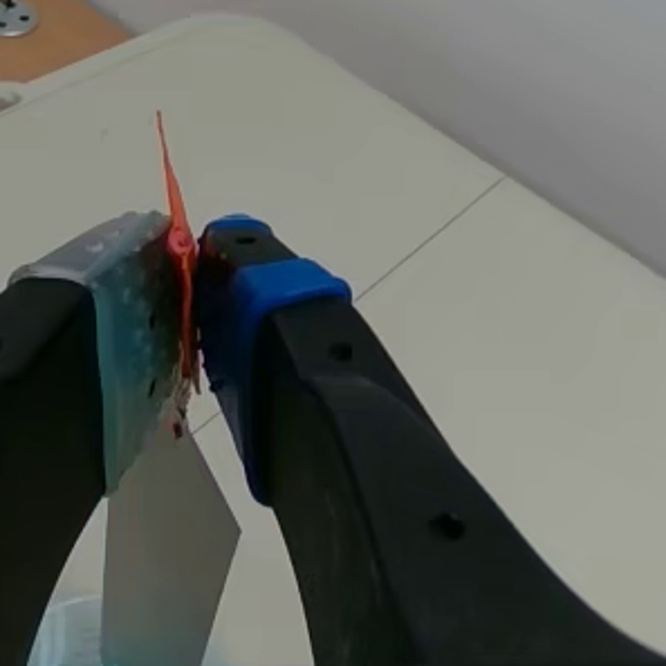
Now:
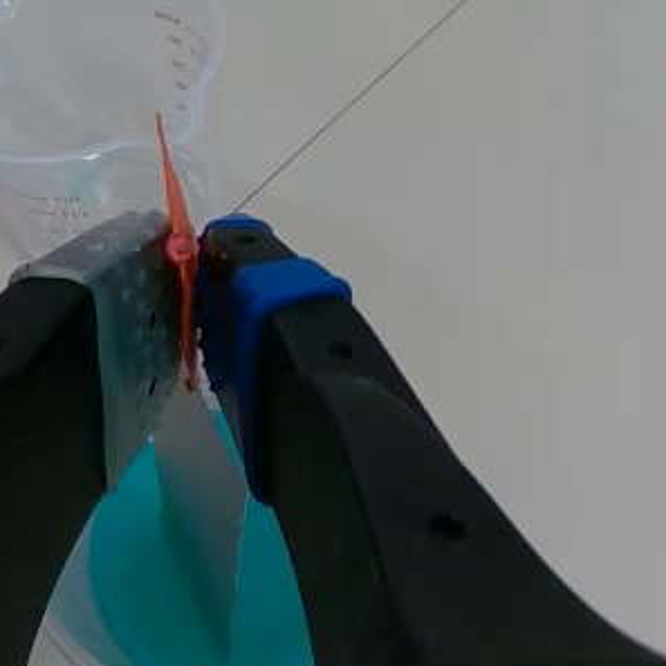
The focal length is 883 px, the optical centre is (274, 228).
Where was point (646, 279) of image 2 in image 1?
hidden
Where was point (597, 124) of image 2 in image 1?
hidden
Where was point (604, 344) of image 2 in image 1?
hidden
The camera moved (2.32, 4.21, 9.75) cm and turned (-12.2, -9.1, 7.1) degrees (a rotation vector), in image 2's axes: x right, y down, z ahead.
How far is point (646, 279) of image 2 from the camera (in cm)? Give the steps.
In image 1: hidden, so can't triangulate
Estimated depth ≈ 31.3 cm
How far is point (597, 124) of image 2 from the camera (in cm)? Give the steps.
In image 1: hidden, so can't triangulate
Estimated depth ≈ 35.1 cm
